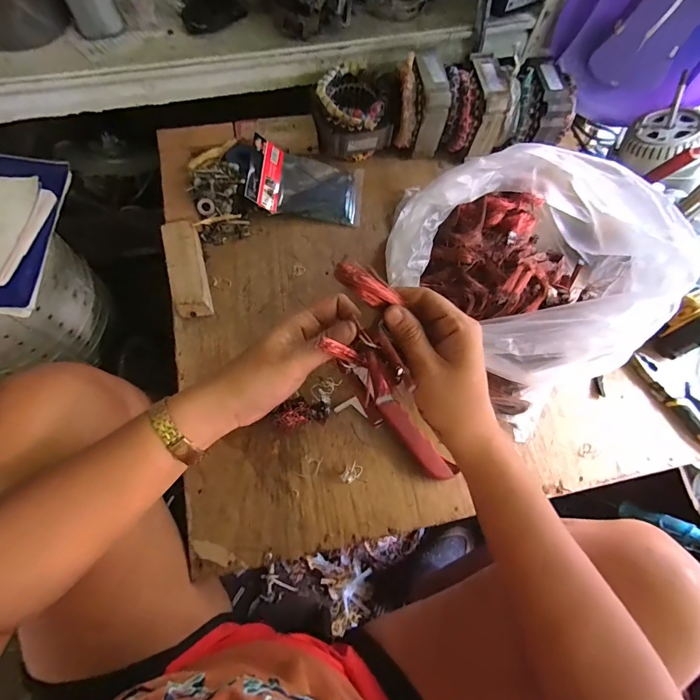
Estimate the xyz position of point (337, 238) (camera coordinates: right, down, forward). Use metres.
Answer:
(-0.018, -0.158, 0.547)

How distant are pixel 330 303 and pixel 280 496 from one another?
24.6 cm

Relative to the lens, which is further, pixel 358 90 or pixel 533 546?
pixel 358 90

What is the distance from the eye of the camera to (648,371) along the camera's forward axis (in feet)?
1.600

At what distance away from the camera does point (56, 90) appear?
507 millimetres

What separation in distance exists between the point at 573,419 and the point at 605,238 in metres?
0.215

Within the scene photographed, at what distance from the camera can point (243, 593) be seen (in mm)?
675

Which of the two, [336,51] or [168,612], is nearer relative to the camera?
[168,612]

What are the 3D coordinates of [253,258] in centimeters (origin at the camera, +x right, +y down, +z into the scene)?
(-13.3, -12.6, 52.8)

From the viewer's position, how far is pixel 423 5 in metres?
0.566

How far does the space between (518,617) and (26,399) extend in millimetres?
402

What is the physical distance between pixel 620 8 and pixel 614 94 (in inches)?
4.63

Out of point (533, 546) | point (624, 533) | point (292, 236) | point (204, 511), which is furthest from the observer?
point (292, 236)

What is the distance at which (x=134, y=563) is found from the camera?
13.28 inches

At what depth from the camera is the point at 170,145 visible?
528 mm

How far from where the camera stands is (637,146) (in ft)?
1.936

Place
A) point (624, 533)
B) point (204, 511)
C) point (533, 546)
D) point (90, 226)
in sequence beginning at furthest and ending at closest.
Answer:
1. point (90, 226)
2. point (204, 511)
3. point (624, 533)
4. point (533, 546)

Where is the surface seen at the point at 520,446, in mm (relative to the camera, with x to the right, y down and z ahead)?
(204, 116, 462)

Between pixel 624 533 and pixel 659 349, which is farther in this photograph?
pixel 659 349

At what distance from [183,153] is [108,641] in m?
0.558

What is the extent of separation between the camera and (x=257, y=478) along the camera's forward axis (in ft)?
1.417

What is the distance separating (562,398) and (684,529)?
25.1cm

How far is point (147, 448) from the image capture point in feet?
0.868
